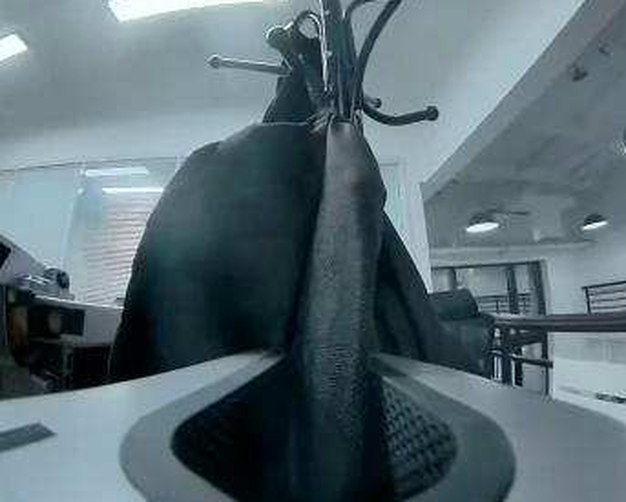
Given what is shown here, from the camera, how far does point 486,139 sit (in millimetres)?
1566

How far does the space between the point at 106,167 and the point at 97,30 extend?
52.36 inches

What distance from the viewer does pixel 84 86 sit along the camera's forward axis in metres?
2.200

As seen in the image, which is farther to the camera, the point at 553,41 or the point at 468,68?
the point at 468,68

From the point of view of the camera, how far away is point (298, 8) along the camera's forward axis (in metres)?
1.745

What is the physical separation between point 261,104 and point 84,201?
1990 mm

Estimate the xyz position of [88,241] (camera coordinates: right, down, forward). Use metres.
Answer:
(-2.070, -0.041, 2.172)

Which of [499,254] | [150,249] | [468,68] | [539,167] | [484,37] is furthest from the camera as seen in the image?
[499,254]

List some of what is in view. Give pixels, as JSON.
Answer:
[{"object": "bag", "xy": [331, 366]}]

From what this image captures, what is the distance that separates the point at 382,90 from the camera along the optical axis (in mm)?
2375

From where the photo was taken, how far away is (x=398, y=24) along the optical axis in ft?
6.042

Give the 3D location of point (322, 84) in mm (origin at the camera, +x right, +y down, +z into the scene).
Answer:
(10, -204, 304)

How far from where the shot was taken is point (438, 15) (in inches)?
65.78

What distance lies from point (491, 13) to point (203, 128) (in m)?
2.484

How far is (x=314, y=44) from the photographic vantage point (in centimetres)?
40.6

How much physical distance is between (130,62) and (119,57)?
127 millimetres

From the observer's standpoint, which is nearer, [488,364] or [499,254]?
[488,364]

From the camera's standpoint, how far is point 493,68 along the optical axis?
1.218 meters
